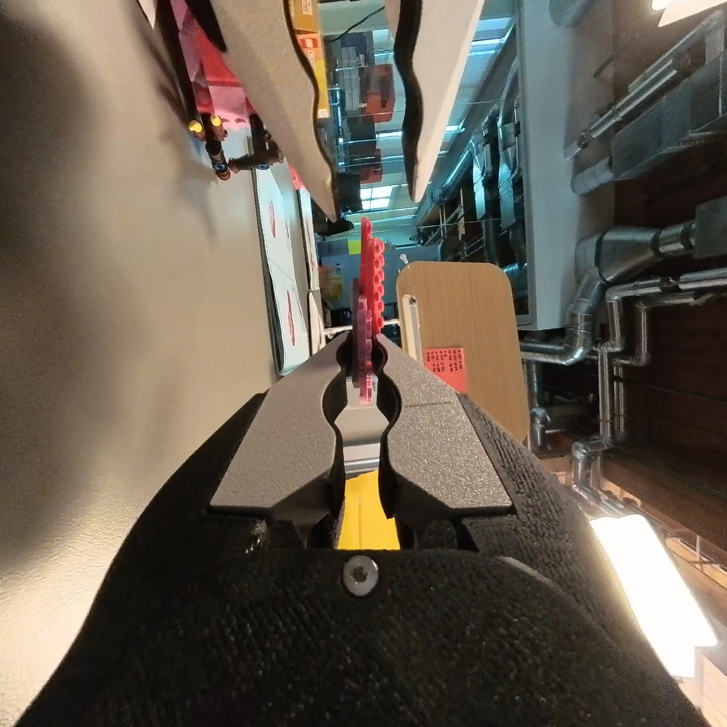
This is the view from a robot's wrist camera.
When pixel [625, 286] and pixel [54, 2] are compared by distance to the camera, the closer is pixel [54, 2].
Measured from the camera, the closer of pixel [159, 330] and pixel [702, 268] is pixel [159, 330].
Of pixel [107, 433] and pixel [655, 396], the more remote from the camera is pixel [655, 396].
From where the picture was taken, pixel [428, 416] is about 8.8 cm away.
